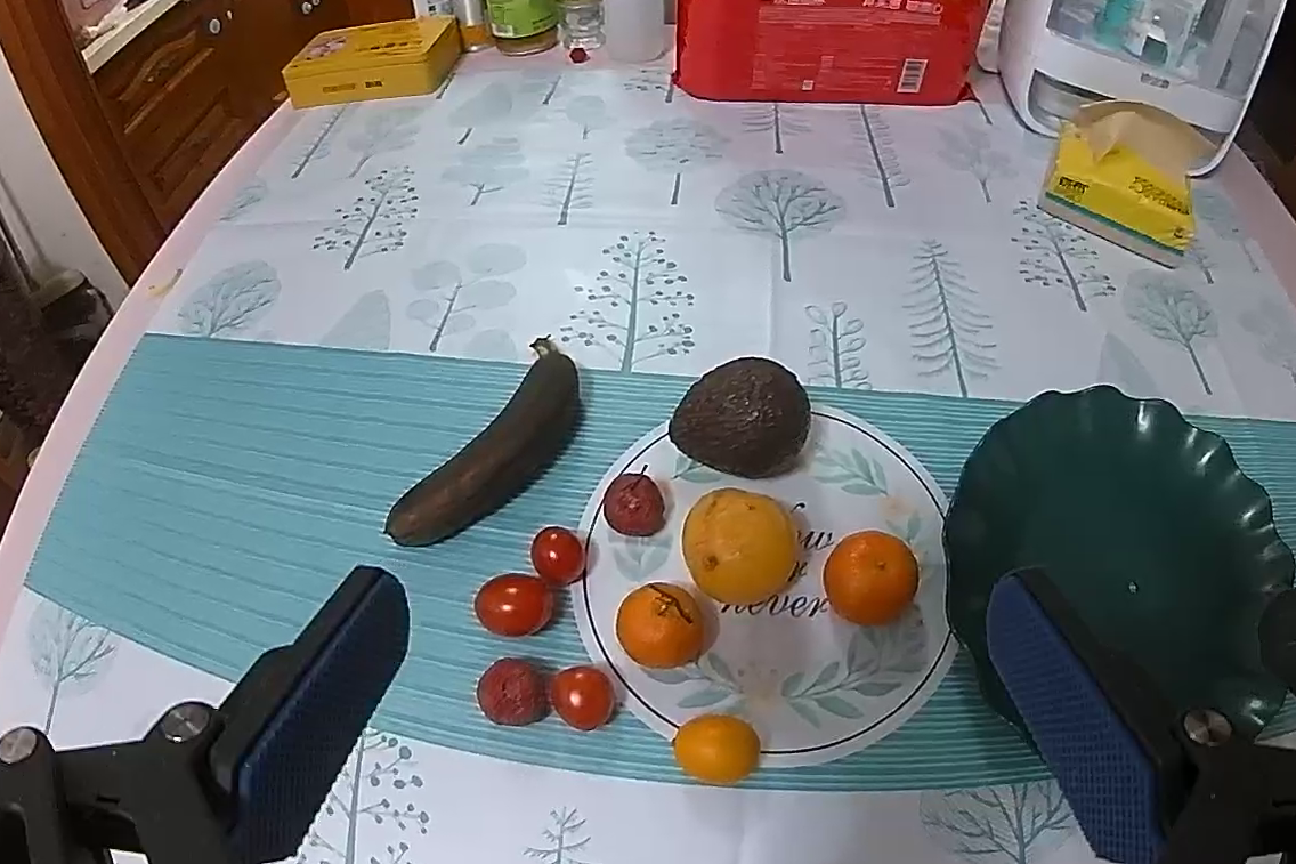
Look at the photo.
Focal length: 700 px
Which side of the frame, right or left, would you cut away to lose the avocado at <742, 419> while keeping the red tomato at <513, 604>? right
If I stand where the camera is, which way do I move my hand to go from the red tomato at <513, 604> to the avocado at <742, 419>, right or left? right
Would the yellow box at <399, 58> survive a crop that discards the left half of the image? no
